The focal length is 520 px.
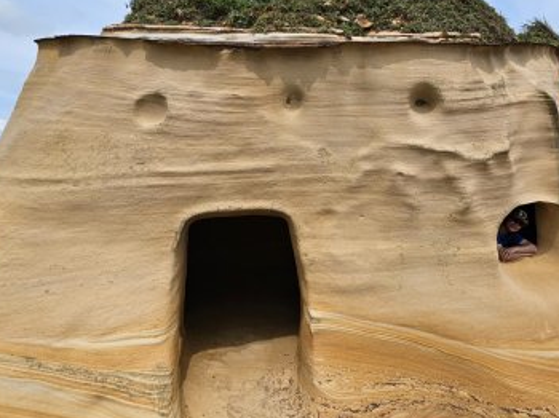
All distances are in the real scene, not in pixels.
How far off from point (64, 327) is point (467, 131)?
458cm

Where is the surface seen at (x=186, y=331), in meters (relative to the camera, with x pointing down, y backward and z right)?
(1.52, -6.75, -1.14)

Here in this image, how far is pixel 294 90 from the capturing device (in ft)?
18.0

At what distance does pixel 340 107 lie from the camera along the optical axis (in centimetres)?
545

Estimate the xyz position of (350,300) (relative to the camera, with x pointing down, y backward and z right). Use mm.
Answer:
(954, -5415, 755)

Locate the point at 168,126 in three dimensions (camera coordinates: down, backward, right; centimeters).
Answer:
(-84, -531, -110)

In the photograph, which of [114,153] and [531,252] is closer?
[114,153]

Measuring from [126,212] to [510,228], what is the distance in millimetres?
4814

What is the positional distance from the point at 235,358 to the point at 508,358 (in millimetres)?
3082

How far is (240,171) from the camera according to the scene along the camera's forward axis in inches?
211

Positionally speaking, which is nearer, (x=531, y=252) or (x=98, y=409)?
(x=98, y=409)

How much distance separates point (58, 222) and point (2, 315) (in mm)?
938

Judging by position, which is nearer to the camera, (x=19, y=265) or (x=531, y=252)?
(x=19, y=265)

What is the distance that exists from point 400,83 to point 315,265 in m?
2.17

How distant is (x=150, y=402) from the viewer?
16.2 feet

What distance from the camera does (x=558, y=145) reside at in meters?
6.12

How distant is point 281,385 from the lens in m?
5.77

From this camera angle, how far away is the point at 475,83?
5652 mm

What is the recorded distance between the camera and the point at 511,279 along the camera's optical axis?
5863mm

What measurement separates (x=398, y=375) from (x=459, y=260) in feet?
4.54

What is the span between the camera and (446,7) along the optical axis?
8.35 metres
